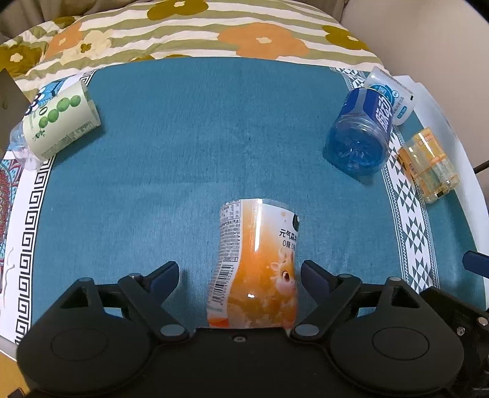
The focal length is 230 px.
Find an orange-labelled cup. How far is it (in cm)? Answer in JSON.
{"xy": [255, 263], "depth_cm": 12.9}
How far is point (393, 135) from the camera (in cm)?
25.6
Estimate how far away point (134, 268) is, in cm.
17.6
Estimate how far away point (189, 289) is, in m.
0.175
